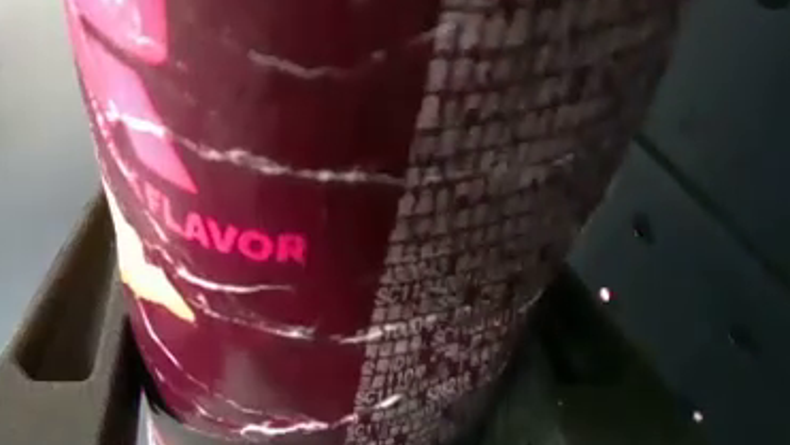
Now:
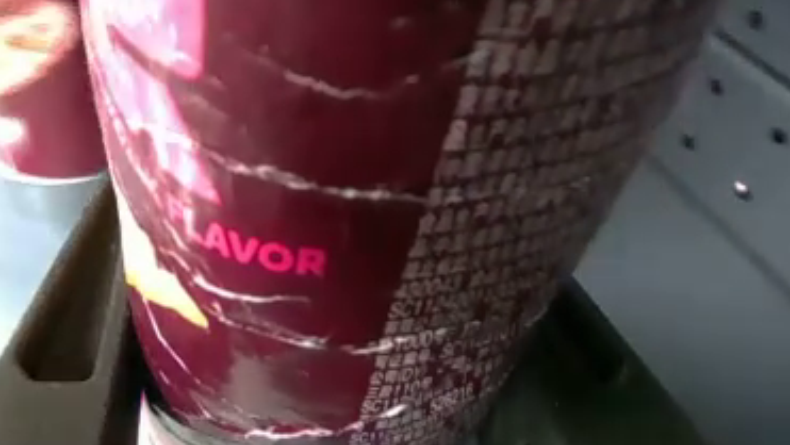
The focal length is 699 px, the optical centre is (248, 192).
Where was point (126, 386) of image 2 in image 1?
on the gripper
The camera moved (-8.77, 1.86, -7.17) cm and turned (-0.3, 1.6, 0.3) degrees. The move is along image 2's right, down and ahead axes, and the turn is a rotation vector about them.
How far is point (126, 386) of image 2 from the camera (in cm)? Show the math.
In image 1: it moves with the camera, so can't triangulate
Estimated depth ≈ 8.6 cm
